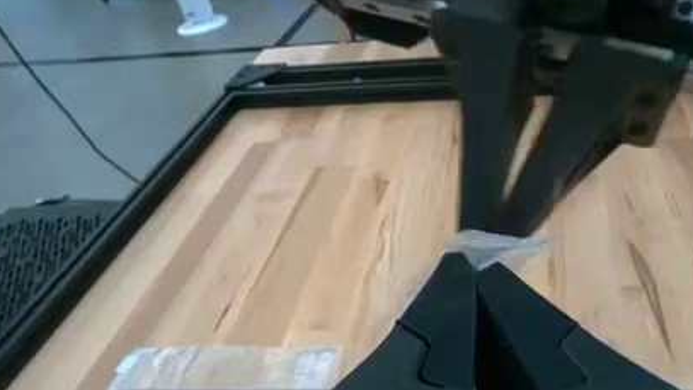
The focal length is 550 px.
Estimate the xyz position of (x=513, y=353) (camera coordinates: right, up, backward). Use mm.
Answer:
(21, -20, -68)

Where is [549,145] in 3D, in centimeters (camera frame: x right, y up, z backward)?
(5.6, 1.4, -14.7)

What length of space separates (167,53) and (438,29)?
318.3 centimetres

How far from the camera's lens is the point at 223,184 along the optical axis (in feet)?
1.827

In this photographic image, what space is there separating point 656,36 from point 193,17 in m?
3.514

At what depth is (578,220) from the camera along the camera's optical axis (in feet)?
1.338

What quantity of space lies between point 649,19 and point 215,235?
408 millimetres

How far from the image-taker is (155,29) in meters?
3.490

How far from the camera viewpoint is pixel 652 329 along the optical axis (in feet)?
1.044

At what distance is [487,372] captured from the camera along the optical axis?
8.2 centimetres

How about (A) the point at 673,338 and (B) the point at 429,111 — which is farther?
(B) the point at 429,111

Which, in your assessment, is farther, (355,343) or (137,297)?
(137,297)

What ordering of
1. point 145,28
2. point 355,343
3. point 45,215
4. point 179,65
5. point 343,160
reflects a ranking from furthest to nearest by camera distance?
point 145,28
point 179,65
point 45,215
point 343,160
point 355,343

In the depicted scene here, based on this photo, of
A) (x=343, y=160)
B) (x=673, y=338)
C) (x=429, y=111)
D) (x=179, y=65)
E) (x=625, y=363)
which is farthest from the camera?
(x=179, y=65)

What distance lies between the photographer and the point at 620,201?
413 mm

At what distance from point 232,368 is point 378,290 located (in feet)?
0.360

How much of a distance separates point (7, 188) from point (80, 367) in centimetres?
211.2

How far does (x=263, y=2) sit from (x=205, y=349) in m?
3.449

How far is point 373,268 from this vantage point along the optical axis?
0.418m

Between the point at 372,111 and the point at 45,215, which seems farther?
the point at 45,215

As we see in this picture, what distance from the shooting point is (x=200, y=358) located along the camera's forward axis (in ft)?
1.265

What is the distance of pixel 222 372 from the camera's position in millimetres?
372

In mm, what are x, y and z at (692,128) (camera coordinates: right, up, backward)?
(317, 61, -466)
